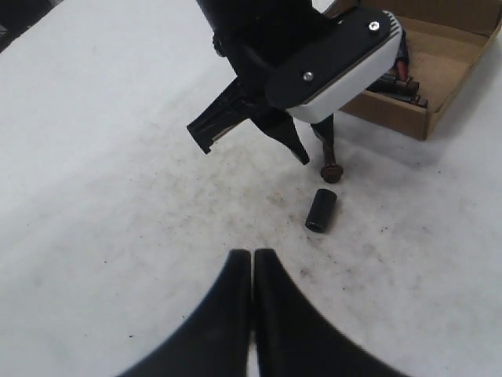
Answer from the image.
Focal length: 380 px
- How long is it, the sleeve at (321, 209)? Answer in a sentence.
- At its longest, the sleeve at (321, 209) measures roughly 3.7 cm.
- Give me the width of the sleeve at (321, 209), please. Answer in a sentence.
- To grasp the sleeve at (321, 209), the gripper must open about 1.9 cm.
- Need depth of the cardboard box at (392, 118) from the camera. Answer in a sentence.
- The cardboard box at (392, 118) lies at roughly 34.5 cm from the camera.
